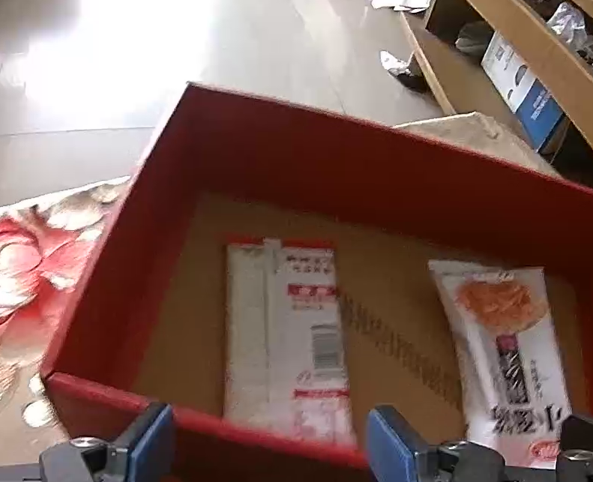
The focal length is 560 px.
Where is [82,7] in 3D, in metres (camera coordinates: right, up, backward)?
(-0.447, 0.507, -1.059)

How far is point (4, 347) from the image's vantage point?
244mm

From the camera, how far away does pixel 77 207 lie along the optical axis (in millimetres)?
309

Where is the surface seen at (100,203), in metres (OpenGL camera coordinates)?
(-0.115, 0.023, -0.314)

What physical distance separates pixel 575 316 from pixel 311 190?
0.611ft

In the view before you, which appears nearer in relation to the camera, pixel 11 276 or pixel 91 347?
pixel 91 347

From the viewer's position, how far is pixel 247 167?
0.321 m

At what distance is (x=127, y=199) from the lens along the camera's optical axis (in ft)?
0.755

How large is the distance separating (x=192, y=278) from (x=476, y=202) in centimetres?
16.8

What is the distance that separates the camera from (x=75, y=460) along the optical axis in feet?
0.292

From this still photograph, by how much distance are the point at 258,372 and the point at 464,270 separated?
0.423 feet

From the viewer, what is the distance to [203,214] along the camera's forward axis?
0.321 metres

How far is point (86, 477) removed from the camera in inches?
3.28

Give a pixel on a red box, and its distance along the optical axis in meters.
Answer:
[343,155], 0.307 meters

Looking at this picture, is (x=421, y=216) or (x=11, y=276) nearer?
(x=11, y=276)

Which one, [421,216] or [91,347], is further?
[421,216]

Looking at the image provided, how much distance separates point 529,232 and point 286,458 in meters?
0.222

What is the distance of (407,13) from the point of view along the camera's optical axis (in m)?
0.969

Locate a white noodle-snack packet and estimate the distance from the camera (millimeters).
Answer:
[506,349], 271 millimeters
